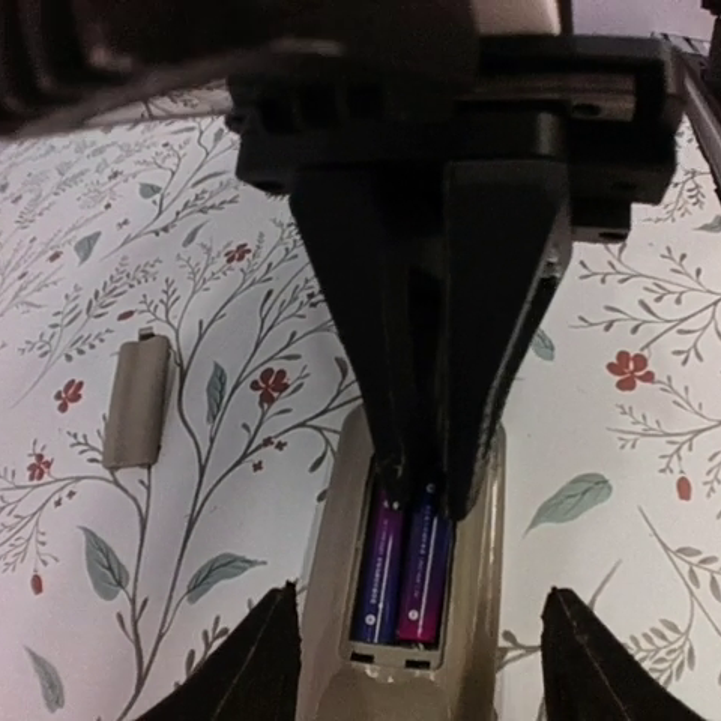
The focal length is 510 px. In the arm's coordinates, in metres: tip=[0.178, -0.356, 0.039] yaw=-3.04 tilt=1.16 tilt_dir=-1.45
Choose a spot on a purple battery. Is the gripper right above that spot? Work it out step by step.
Purple battery: at (431, 532)
Spot straight below the gripper: (425, 626)
Offset right in the picture ~ 0.001 m
Offset up in the picture ~ 0.023 m
Picture right, in the arm's axes = (cos(yaw), sin(yaw)) = (cos(-3.04), sin(-3.04)) = (-0.995, -0.101)
Picture up, in the arm's axes = (-sin(yaw), cos(yaw)) = (0.101, -0.995)
Move = offset right * picture right + offset up * picture up = 0.001 * (-0.995, -0.101) + 0.023 * (0.101, -0.995) = (0.001, -0.023) m
Goal = tip + move = (0.178, -0.356) + (0.001, -0.023) = (0.179, -0.379) m
Length of the move = sqrt(0.001**2 + (-0.023)**2) = 0.023 m
Lined up (within 0.02 m)? 0.023 >= 0.02, so no
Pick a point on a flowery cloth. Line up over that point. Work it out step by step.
Flowery cloth: at (95, 582)
Spot straight below the gripper: (425, 626)
Offset right in the picture ~ -0.109 m
Offset up in the picture ~ 0.009 m
Picture right, in the arm's axes = (cos(yaw), sin(yaw)) = (cos(-3.04), sin(-3.04)) = (-0.995, -0.101)
Picture up, in the arm's axes = (-sin(yaw), cos(yaw)) = (0.101, -0.995)
Move = offset right * picture right + offset up * picture up = -0.109 * (-0.995, -0.101) + 0.009 * (0.101, -0.995) = (0.109, 0.002) m
Goal = tip + move = (0.178, -0.356) + (0.109, 0.002) = (0.287, -0.354) m
Length of the move = sqrt(0.109**2 + 0.002**2) = 0.109 m
Lined up already (within 0.02 m)? 0.109 >= 0.02, so no
